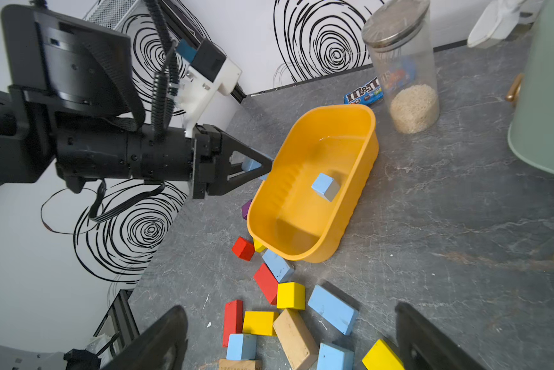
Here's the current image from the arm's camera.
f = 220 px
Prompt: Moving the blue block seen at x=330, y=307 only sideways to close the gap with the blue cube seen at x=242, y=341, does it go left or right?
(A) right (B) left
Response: (B)

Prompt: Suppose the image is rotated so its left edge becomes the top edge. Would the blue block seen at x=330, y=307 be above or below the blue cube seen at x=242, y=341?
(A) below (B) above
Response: (A)

